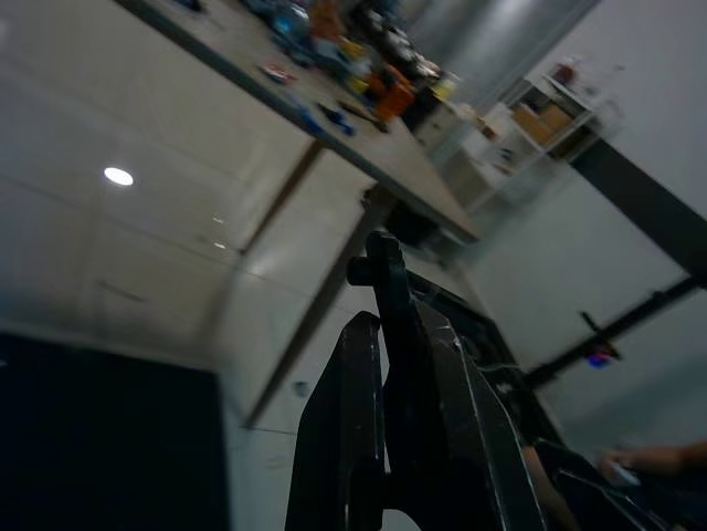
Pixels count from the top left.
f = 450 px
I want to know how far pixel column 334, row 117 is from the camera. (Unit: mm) 687 millimeters
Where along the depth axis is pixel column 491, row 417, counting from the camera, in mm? 74 millimeters
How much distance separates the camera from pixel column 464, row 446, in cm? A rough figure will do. 7 centimeters
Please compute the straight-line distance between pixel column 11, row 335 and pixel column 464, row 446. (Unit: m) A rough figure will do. 1.04 meters
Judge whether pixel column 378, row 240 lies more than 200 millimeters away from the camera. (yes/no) no
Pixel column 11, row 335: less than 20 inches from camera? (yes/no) no
